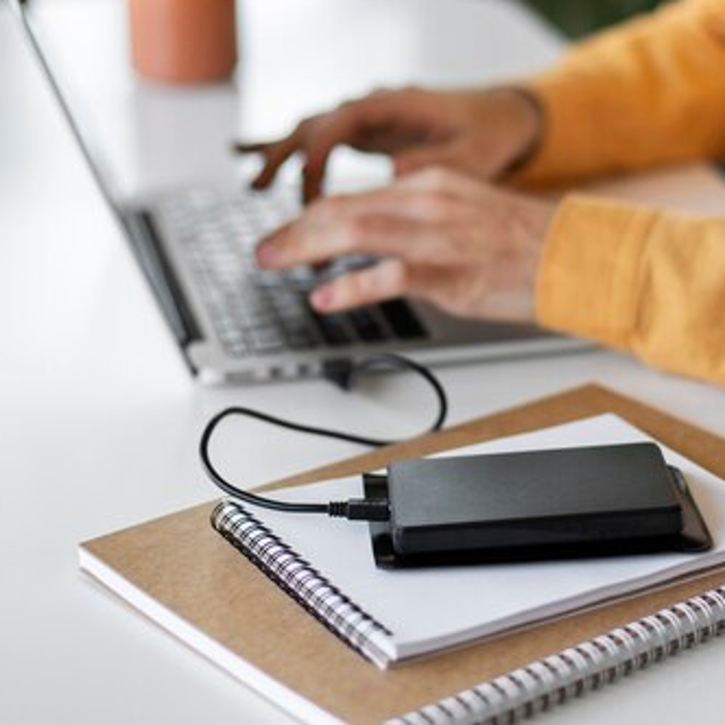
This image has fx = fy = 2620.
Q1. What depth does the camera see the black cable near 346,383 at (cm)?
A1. Its depth is about 117.2 centimetres.

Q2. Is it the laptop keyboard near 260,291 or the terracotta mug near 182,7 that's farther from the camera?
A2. The terracotta mug sits farther back.

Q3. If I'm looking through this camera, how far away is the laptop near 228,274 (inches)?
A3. About 50.6 inches.

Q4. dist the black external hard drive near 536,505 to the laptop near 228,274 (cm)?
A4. Close to 33.2 centimetres.

